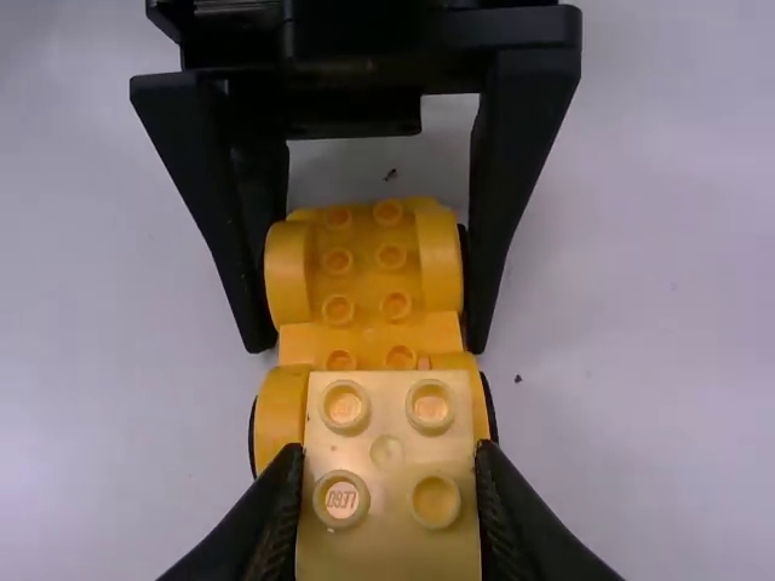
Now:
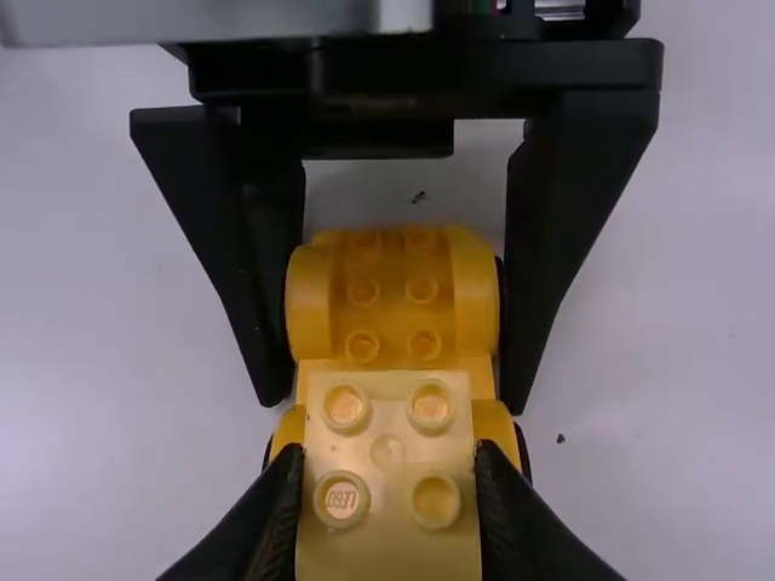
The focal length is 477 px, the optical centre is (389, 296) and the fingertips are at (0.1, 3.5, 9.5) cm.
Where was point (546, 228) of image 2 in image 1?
[486, 172]
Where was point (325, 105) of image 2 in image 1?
[296, 73]
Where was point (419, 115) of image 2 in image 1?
[381, 82]
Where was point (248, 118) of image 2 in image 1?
[235, 90]
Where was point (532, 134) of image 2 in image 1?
[483, 104]
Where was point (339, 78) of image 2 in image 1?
[308, 43]
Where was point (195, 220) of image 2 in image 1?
[189, 178]
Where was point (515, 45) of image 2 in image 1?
[457, 12]
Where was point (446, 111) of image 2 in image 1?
[403, 78]
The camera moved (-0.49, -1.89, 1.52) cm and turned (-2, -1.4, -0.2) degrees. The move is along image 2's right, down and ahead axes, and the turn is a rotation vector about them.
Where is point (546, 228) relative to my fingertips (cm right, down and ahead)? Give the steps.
In image 1: (486, 172)
Lens distortion: small
Without the rotation = (486, 172) rotated by (2, 1.4, 0.2) degrees = (500, 154)
Shift in y = 154 - 228 = -74 px
Pixels from centre = 154 - 296 = -142 px
Depth = (focal length × move down - pixels from centre × move ahead) / shift = (477 × (-1.89) - (-142) × 1.52) / (-74) = (-901.53 - (-215.84)) / (-74) = -685.69 / (-74) = 9.3 cm
Right of the camera = (x - centre x) × depth / focal length = (546 - 389) × 9.3 / 477 = 3.1 cm
Down from the camera = (y - centre y) × depth / focal length = (228 - 296) × 9.3 / 477 = -1.3 cm
Offset = (right, down, depth) - fingertips = (3.1, -1.3, 9.3) - (0.1, 3.5, 9.5) = (3.0, -4.8, -0.2) cm
If I closed now, would that point be between the fingertips? no
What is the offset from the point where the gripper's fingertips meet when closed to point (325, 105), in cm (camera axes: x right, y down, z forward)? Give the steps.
In image 1: (296, 73)
Lens distortion: small
Without the rotation = (296, 73) rotated by (2, 1.4, 0.2) degrees = (307, 53)
Shift in y = 53 - 105 = -52 px
Pixels from centre = 53 - 296 = -243 px
Depth = (focal length × move down - pixels from centre × move ahead) / shift = (477 × (-1.89) - (-243) × 1.52) / (-52) = (-901.53 - (-369.36)) / (-52) = -532.17 / (-52) = 10.2 cm
Right of the camera = (x - centre x) × depth / focal length = (325 - 389) × 10.2 / 477 = -1.4 cm
Down from the camera = (y - centre y) × depth / focal length = (105 - 296) × 10.2 / 477 = -4.1 cm
Offset = (right, down, depth) - fingertips = (-1.4, -4.1, 10.2) - (0.1, 3.5, 9.5) = (-1.5, -7.6, 0.7) cm
If I closed now, would that point be between the fingertips? no
